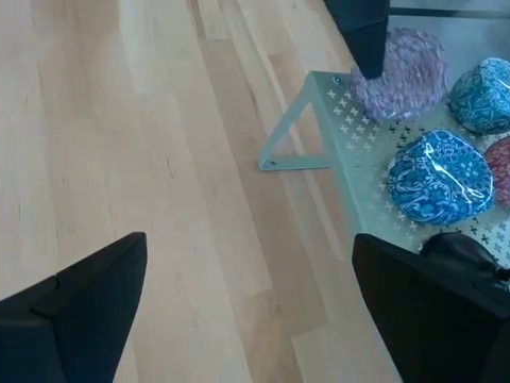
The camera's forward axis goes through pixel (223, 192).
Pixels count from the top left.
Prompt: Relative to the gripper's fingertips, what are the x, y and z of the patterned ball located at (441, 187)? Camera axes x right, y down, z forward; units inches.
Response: (5.0, -0.8, 4.1)

